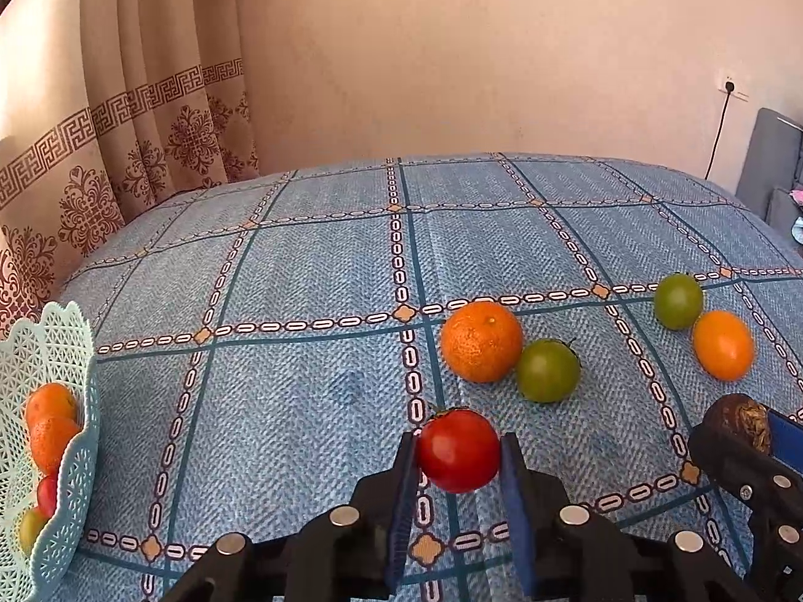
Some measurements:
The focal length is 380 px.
Operator: Scanning the photo bottom row first and moving up, which gets encountered later, the large orange at x=482, y=334 or the red tomato at x=458, y=445? Return JSON.
Robot: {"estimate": "the large orange"}
Operator: Pushing a blind up over this picture from the bottom, which disappears first: the red tomato at x=458, y=445 or the large orange at x=482, y=334? Return JSON.
Robot: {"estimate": "the red tomato"}
Operator: If the red tomato at x=458, y=445 were picked up and set down right beside the large orange at x=482, y=334, would it have moved mostly toward the camera or away from the camera? Return JSON.
Robot: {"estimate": "away from the camera"}
